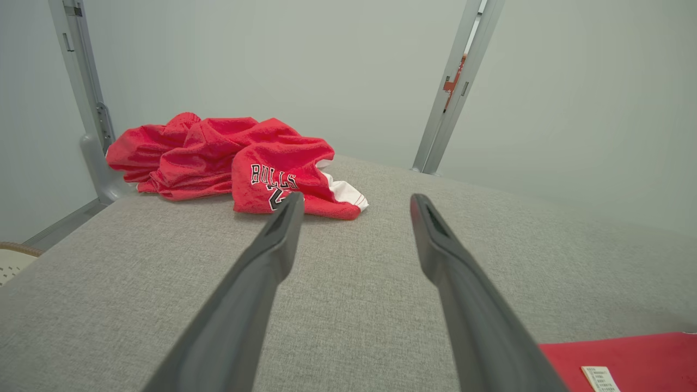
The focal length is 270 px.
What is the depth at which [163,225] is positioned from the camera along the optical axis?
269 millimetres

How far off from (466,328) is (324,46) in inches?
28.46

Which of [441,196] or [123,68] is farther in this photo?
[123,68]

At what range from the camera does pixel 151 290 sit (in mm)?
209

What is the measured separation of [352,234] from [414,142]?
1.762ft

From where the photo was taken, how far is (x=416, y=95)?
0.699 m

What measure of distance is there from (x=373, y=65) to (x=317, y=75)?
0.149 m

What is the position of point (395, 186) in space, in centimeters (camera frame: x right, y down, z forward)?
(7.3, -0.1, 40.4)

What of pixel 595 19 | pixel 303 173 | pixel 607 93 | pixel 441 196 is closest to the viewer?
pixel 303 173

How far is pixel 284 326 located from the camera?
201 mm

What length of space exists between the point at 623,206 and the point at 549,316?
826 millimetres

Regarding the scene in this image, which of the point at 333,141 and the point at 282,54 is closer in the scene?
the point at 282,54

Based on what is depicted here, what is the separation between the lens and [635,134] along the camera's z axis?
2.173ft

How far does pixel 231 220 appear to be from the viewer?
284 mm

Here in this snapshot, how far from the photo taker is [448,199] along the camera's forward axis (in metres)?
0.400

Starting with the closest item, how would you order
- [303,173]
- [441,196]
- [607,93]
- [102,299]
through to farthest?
[102,299]
[303,173]
[441,196]
[607,93]

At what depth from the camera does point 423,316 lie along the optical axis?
225 millimetres

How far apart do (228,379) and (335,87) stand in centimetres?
72.8

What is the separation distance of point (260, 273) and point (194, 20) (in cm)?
83.4

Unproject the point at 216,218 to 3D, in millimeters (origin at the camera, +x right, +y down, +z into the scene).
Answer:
(-141, 33, 285)

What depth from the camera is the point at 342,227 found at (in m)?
0.300

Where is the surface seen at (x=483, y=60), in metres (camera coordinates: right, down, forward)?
(0.330, -0.309, 0.636)

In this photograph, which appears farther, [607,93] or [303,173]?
[607,93]
